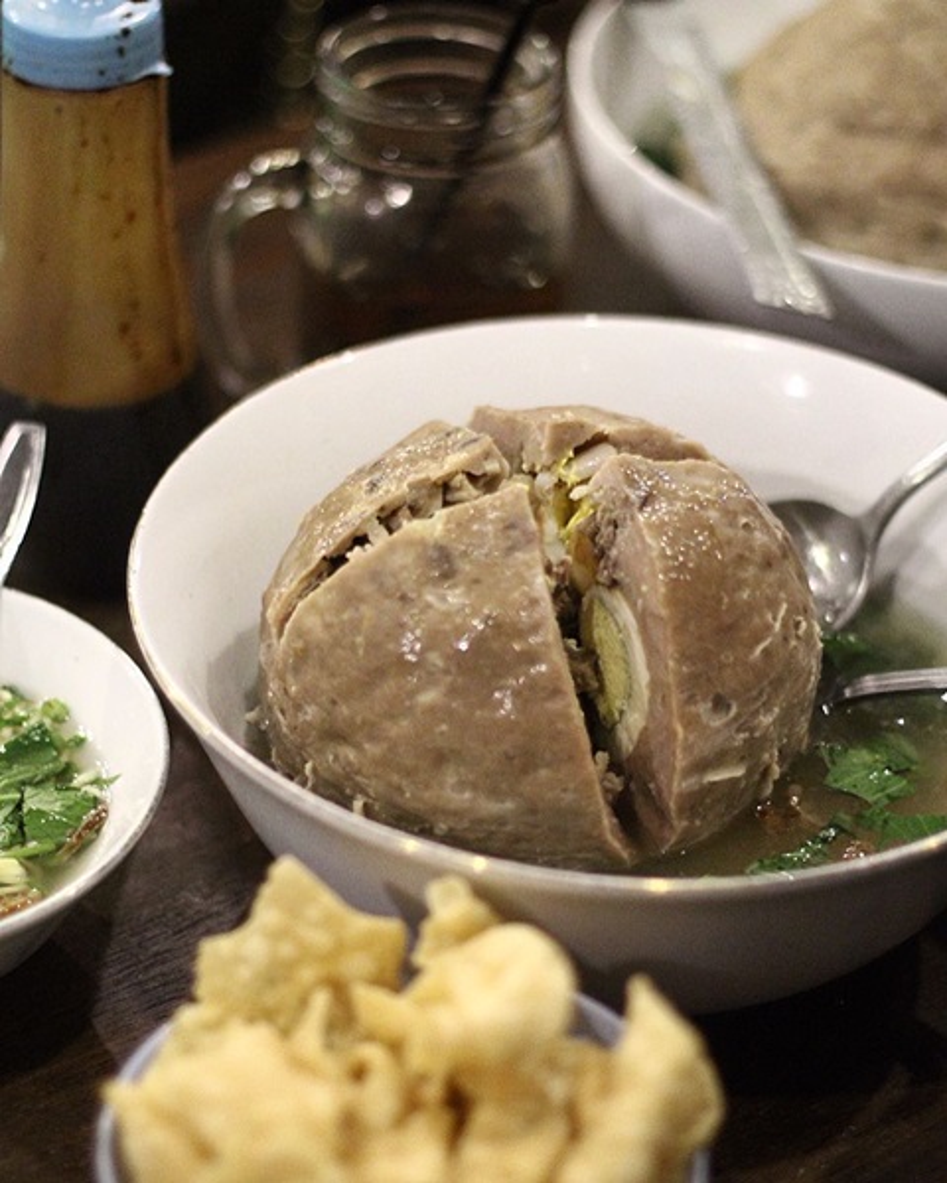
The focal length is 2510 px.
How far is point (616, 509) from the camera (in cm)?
52.5
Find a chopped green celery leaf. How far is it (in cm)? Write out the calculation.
Pixel: (801, 852)
Edge pixels: (746, 874), (849, 831)
Apparent size = sqrt((849 - 746)^2 + (874 - 831)^2) = 112 px
Real size ≈ 2.4 cm
Distance = focal length * real size / apparent size = 2510 * 2.4 / 112 = 53.8 cm
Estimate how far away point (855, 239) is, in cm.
71.1
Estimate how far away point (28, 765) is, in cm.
54.2
